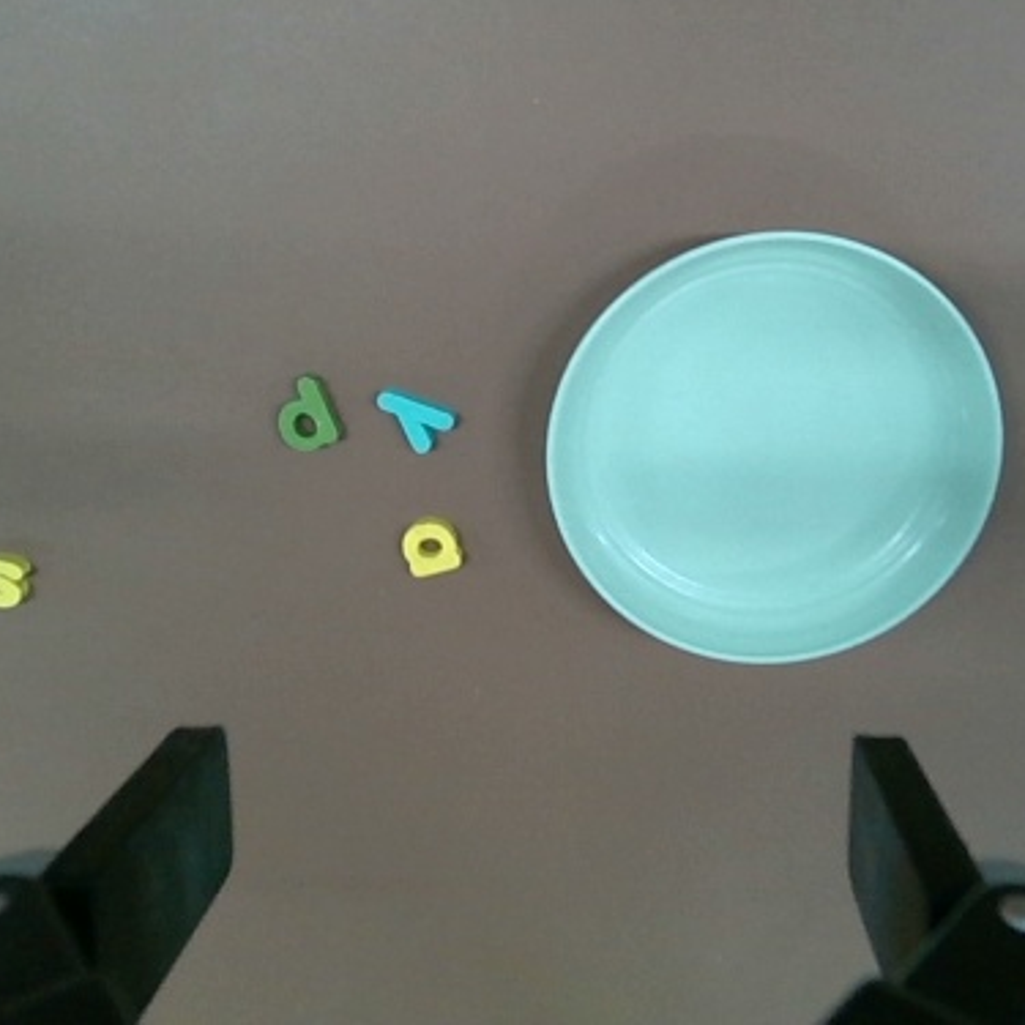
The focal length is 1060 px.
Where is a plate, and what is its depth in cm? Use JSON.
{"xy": [772, 438], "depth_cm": 47.9}
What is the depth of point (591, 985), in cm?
56.5
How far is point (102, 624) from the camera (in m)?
0.507
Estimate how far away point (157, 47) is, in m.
0.437
